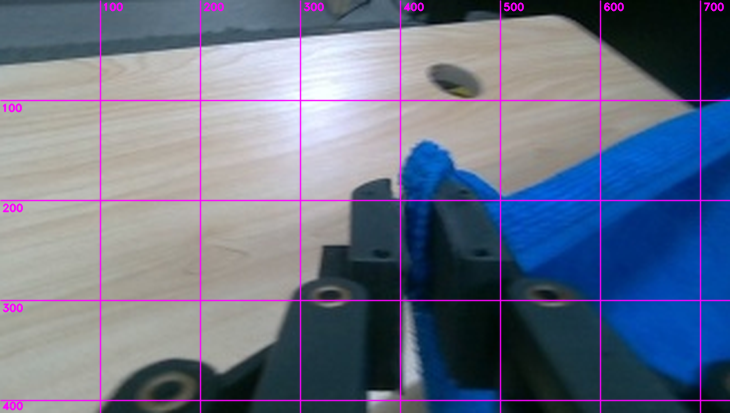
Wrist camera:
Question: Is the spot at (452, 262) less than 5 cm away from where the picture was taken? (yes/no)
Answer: No.

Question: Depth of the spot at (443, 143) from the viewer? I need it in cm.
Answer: 35.4 cm.

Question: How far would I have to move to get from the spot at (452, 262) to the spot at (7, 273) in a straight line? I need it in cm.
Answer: 21.9 cm.

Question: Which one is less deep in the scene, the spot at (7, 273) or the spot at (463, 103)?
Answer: The spot at (7, 273).

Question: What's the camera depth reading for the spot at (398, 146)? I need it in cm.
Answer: 34.0 cm.

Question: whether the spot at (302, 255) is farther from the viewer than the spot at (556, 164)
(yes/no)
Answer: No.

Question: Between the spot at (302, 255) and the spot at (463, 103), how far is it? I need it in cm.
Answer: 21.0 cm.

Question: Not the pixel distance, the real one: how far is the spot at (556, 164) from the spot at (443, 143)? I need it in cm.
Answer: 9.4 cm.

